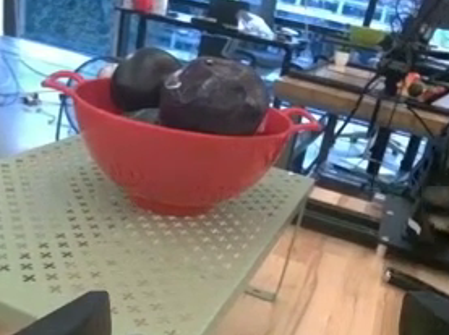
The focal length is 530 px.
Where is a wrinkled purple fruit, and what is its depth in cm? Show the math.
Location: (216, 91)
Edge pixels: (162, 88), (266, 103)
Apparent size = √((266 − 162)² + (103 − 88)²) = 105 px
True size ≈ 6.4 cm
Distance from the camera = focal length × true size ÷ apparent size = 530 × 6.4 ÷ 105 = 32.3 cm
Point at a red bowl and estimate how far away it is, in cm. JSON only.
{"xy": [179, 170], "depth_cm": 31.3}
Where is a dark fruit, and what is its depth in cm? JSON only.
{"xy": [140, 73], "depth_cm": 36.9}
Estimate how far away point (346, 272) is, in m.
0.627
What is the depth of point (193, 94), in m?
0.301
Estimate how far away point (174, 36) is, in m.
4.114
